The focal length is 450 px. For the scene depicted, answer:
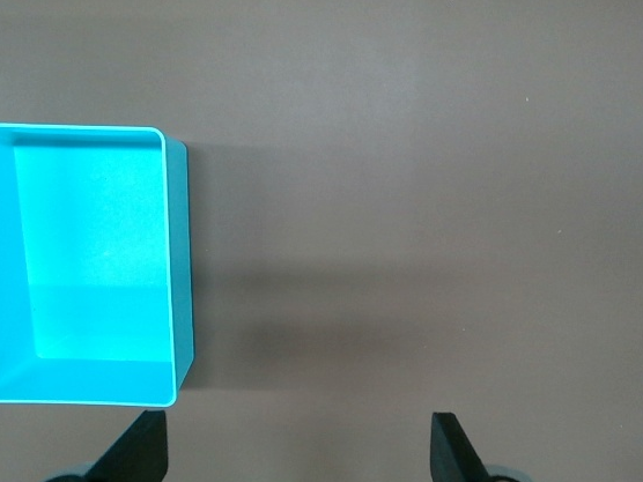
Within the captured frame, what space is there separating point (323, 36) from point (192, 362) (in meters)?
0.46

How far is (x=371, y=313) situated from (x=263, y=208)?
0.20 m

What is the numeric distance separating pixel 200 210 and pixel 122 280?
0.14 metres

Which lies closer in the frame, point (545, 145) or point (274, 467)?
point (545, 145)

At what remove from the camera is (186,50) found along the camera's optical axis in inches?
21.55

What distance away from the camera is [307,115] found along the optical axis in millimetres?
557

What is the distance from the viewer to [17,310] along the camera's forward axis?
0.57 meters

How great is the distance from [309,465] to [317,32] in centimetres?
58.3

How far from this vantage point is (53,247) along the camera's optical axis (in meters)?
0.58

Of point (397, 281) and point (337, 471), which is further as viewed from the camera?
point (337, 471)

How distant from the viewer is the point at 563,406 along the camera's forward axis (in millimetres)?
616

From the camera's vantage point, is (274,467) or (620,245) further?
(274,467)

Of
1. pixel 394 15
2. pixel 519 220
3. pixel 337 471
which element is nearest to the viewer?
pixel 394 15

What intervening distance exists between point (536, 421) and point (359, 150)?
45.3 centimetres

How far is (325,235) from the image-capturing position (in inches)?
22.91

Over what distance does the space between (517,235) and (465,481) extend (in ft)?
1.70

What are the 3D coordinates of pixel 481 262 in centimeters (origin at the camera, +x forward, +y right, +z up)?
(58.4, 21.0, -2.9)

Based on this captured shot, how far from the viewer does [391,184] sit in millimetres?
569

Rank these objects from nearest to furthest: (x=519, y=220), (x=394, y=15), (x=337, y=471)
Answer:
(x=394, y=15), (x=519, y=220), (x=337, y=471)

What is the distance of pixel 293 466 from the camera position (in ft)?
2.10

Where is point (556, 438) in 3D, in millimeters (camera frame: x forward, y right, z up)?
(624, 337, -284)

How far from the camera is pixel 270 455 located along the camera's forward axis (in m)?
0.64

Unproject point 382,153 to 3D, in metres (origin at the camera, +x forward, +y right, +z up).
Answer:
(0.563, 0.076, 0.110)
